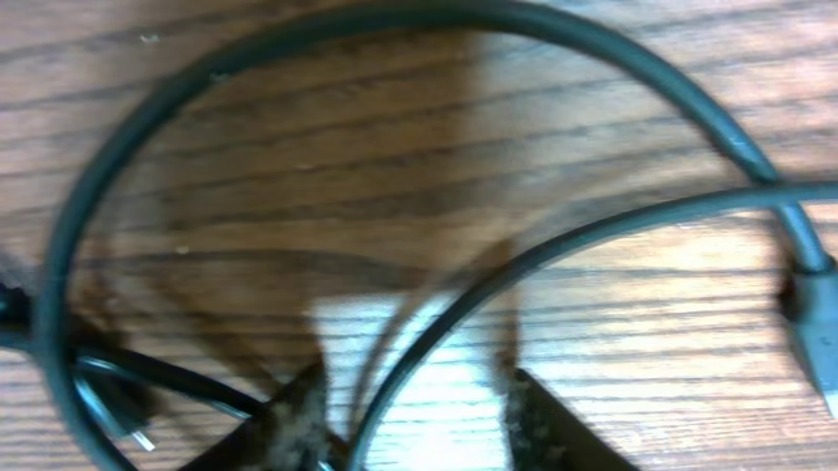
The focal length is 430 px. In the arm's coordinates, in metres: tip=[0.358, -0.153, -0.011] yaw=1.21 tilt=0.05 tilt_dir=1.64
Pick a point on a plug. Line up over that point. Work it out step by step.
Plug: pixel (809, 296)
Where the gripper would land: (415, 382)
Error right in the image ~ 0.078 m
Error up in the image ~ 0.026 m
Image right, in the arm's axes = (cos(yaw), sin(yaw)) = (cos(1.21), sin(1.21)) = (0.353, 0.936)
Image up, in the arm's axes = (-sin(yaw), cos(yaw)) = (-0.936, 0.353)
Move = error right * image right + error up * image up = 0.078 * (0.353, 0.936) + 0.026 * (-0.936, 0.353) = (0.003, 0.082) m
Goal = tip + move = (0.358, -0.153) + (0.003, 0.082) = (0.361, -0.071) m
Distance to move = sqrt(0.003**2 + 0.082**2) = 0.082 m
Already lined up (within 0.02 m)? 0.082 >= 0.02, so no
